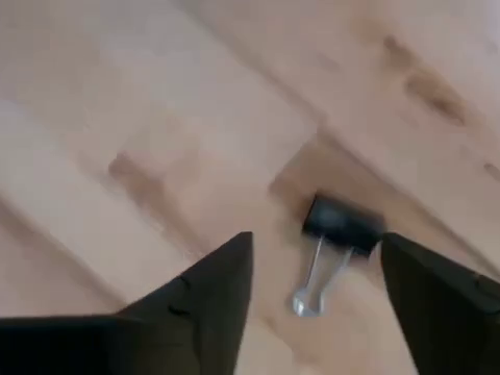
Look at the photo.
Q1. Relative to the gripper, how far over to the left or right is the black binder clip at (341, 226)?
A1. right by 1.3 cm

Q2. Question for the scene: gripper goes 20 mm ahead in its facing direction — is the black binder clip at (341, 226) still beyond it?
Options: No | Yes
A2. Yes

